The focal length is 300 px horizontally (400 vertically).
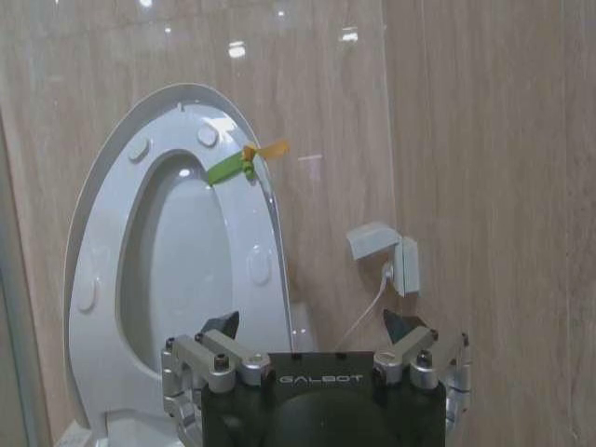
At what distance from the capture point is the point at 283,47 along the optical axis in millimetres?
825

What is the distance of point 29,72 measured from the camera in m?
0.829

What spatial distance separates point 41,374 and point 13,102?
587 mm

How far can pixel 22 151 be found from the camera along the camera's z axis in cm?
84.7

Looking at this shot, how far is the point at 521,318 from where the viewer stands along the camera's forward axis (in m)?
0.377

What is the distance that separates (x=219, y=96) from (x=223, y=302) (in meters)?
0.293

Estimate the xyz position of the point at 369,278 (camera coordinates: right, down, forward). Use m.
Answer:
(0.199, 0.113, 0.874)

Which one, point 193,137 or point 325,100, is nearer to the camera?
point 193,137

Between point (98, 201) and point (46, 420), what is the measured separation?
0.680 metres

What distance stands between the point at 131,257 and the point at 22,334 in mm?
624

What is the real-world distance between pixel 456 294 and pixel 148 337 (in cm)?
57.1

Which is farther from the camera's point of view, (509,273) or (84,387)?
(84,387)

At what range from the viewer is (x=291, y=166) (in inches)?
33.66

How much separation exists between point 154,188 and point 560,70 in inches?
23.75

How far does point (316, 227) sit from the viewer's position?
867 millimetres

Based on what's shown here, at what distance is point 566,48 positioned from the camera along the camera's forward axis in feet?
0.956

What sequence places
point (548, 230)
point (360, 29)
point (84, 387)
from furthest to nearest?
point (360, 29) > point (84, 387) > point (548, 230)

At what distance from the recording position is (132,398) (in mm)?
512

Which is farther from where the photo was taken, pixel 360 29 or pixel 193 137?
pixel 360 29

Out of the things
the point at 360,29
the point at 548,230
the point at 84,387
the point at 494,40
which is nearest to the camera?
the point at 548,230

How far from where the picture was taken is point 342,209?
34.03 inches

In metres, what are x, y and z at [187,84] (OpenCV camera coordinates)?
(-0.222, -0.210, 0.592)

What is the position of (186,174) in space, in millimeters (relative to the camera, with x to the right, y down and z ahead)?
(-218, -75, 577)
